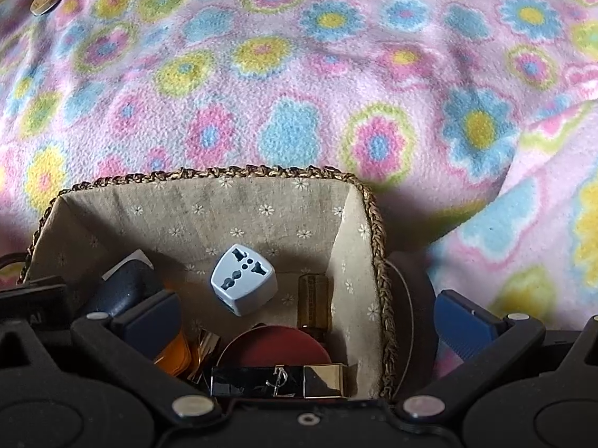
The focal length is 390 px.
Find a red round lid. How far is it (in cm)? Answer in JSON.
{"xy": [274, 347], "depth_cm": 22.6}
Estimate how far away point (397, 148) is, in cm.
24.5
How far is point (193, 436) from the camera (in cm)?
4.9
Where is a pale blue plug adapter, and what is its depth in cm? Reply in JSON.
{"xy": [244, 278], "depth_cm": 24.2}
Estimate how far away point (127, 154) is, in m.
0.27
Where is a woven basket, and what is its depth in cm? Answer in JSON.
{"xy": [206, 177], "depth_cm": 23.2}
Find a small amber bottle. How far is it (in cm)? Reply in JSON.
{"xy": [314, 302], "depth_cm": 26.3}
